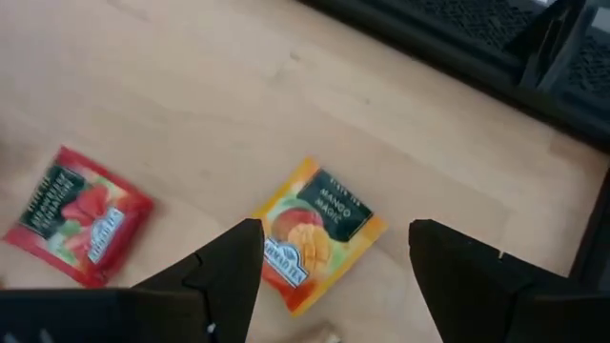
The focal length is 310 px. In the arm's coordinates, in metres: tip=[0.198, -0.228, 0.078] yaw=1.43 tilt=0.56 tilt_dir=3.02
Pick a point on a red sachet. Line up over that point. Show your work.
Red sachet: at (83, 217)
Where the gripper would land: (326, 229)
Error right in the picture ≈ -0.145 m
Error up in the picture ≈ 0.006 m
Picture right, in the arm's axes = (cos(yaw), sin(yaw)) = (cos(1.43), sin(1.43)) = (0.140, 0.990)
Picture up, in the arm's axes = (-sin(yaw), cos(yaw)) = (-0.990, 0.140)
Move = error right · picture right + error up · picture up = -0.145 · (0.140, 0.990) + 0.006 · (-0.990, 0.140) = (-0.026, -0.143) m
Target = tip + move = (0.198, -0.228) + (-0.026, -0.143) = (0.172, -0.371) m
Distance to move = √((-0.026)² + (-0.143)²) = 0.145 m
Lined up to begin with (within 0.02 m)? 0.145 ≥ 0.02, so no
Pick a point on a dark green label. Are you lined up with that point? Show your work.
Dark green label: at (344, 212)
Where the gripper would land: (326, 229)
Error right in the picture ≈ 0.012 m
Error up in the picture ≈ 0.010 m
Picture right, in the arm's axes = (cos(yaw), sin(yaw)) = (cos(1.43), sin(1.43)) = (0.140, 0.990)
Picture up, in the arm's axes = (-sin(yaw), cos(yaw)) = (-0.990, 0.140)
Move = error right · picture right + error up · picture up = 0.012 · (0.140, 0.990) + 0.010 · (-0.990, 0.140) = (-0.008, 0.013) m
Target = tip + move = (0.198, -0.228) + (-0.008, 0.013) = (0.190, -0.215) m
Distance to move = √((-0.008)² + 0.013²) = 0.015 m
Lined up (within 0.02 m)? 0.015 < 0.02, so yes
